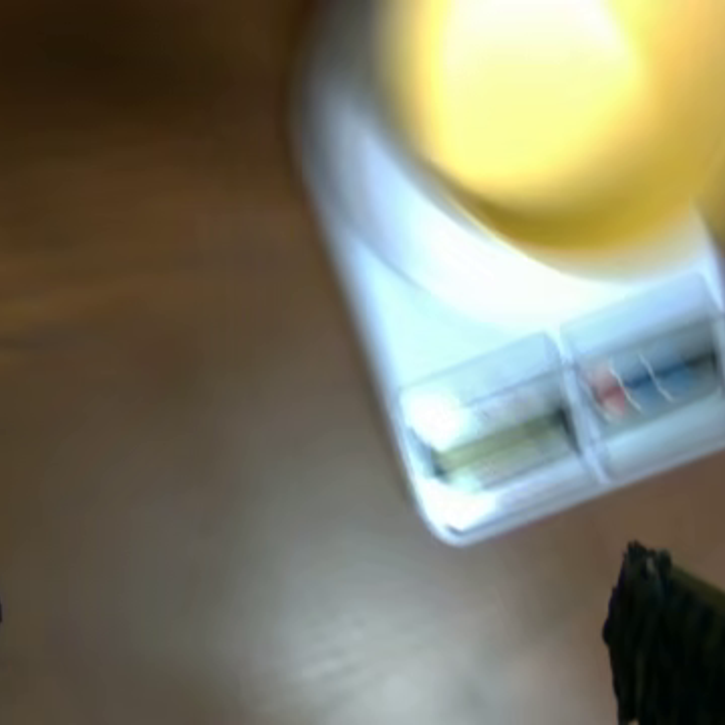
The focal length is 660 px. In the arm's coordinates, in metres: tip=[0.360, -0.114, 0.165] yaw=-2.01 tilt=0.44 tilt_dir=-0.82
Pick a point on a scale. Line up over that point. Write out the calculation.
Scale: pixel (558, 373)
Spot straight below the gripper: (229, 425)
Gap right in the picture ≈ 0.133 m
Gap up in the picture ≈ 0.023 m
Picture right, in the arm's axes = (cos(yaw), sin(yaw)) = (cos(-2.01), sin(-2.01)) = (-0.425, -0.905)
Picture up, in the arm's axes = (-sin(yaw), cos(yaw)) = (0.905, -0.425)
Move = gap right × picture right + gap up × picture up = 0.133 × (-0.425, -0.905) + 0.023 × (0.905, -0.425) = (-0.036, -0.130) m
Target = tip + move = (0.360, -0.114) + (-0.036, -0.130) = (0.324, -0.244) m
Length of the move = √((-0.036)² + (-0.130)²) = 0.135 m
Lined up before moving (within 0.02 m)? 0.135 ≥ 0.02, so no
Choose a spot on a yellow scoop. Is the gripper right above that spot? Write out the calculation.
Yellow scoop: pixel (595, 111)
Spot straight below the gripper: (229, 425)
Gap right in the picture ≈ 0.121 m
Gap up in the picture ≈ 0.116 m
Picture right, in the arm's axes = (cos(yaw), sin(yaw)) = (cos(-2.01), sin(-2.01)) = (-0.425, -0.905)
Picture up, in the arm's axes = (-sin(yaw), cos(yaw)) = (0.905, -0.425)
Move = gap right × picture right + gap up × picture up = 0.121 × (-0.425, -0.905) + 0.116 × (0.905, -0.425) = (0.054, -0.159) m
Target = tip + move = (0.360, -0.114) + (0.054, -0.159) = (0.414, -0.273) m
Length of the move = √(0.054² + (-0.159)²) = 0.168 m
Lined up (within 0.02 m)? 0.168 ≥ 0.02, so no
